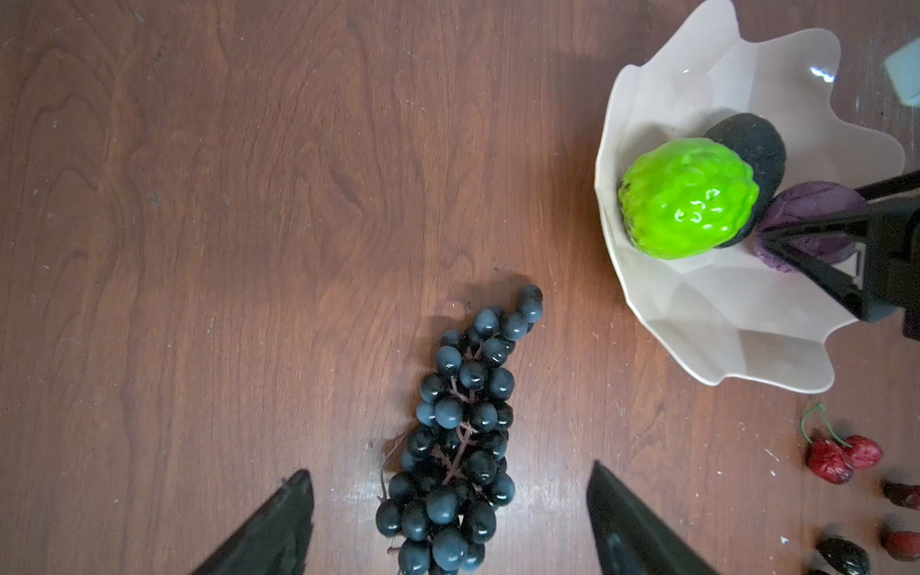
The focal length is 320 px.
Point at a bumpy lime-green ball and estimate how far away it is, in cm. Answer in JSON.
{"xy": [688, 190], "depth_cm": 21.6}
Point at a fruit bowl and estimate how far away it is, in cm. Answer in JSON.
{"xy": [742, 320], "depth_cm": 24.1}
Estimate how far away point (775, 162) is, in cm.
24.1
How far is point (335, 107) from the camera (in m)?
0.240
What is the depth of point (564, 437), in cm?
25.7
